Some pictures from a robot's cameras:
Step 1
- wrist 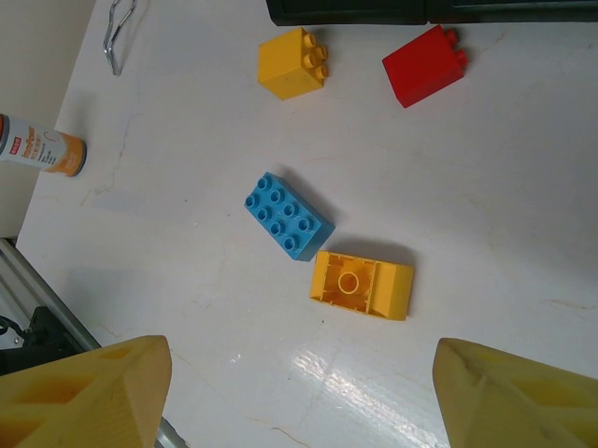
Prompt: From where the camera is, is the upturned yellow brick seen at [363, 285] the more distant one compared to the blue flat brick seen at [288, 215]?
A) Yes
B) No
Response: B

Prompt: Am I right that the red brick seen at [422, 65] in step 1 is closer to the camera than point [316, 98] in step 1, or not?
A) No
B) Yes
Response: B

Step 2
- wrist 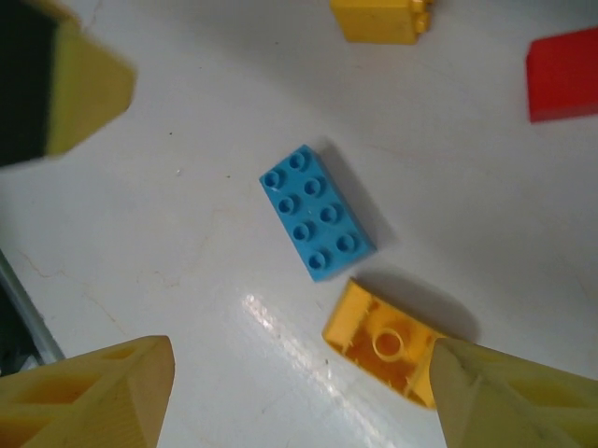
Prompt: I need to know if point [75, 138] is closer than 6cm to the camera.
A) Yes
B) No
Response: B

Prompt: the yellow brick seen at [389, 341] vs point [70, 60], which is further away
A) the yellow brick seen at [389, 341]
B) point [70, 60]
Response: A

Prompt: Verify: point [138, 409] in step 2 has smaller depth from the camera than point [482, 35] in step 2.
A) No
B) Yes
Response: B

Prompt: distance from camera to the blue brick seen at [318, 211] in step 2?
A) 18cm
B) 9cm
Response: A

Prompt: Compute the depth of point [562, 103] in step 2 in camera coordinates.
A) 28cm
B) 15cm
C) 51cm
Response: B

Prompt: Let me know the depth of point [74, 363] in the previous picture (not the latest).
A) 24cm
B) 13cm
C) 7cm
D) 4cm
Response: C

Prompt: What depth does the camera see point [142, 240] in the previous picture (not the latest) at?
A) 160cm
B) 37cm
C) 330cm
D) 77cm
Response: B

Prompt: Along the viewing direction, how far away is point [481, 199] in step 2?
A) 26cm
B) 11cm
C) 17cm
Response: C

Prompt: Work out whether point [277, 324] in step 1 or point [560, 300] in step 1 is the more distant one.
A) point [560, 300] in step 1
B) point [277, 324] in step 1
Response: B

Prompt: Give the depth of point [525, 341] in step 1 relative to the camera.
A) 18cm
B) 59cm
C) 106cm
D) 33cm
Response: A

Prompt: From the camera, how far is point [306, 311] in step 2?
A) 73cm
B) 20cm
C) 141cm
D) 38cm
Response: B

